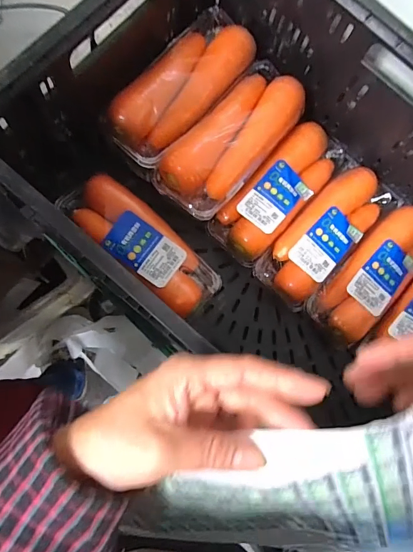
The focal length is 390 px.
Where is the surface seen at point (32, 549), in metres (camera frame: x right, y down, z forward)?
(-0.097, 0.153, 0.218)

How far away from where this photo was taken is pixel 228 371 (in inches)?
8.54

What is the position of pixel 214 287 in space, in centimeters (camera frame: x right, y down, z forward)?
(1.2, 1.6, 54.5)

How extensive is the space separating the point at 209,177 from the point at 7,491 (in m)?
0.39

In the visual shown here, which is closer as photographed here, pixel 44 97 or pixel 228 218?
pixel 44 97

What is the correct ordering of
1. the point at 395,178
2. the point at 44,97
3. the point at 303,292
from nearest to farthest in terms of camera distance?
the point at 44,97
the point at 303,292
the point at 395,178

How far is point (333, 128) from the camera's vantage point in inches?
22.71

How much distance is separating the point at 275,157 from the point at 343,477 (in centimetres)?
43.9

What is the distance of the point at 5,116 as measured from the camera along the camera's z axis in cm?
37.1

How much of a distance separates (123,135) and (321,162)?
0.950ft

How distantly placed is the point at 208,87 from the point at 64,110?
0.18m

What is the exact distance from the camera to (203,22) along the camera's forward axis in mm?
554

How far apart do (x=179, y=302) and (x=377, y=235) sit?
30.5 cm

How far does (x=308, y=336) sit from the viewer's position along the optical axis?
0.58m

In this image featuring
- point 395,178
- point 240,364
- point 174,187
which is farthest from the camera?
point 395,178

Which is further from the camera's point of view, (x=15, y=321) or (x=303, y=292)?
(x=15, y=321)

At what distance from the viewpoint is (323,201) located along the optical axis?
55.9cm

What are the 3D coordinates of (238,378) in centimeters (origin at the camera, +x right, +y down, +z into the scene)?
(1.7, 5.6, 21.6)

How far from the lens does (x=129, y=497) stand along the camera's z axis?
0.724ft

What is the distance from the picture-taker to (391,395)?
0.965ft

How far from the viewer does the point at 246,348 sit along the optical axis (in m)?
0.56

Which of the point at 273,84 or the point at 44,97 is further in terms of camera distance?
the point at 273,84

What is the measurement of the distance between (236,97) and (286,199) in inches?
5.95
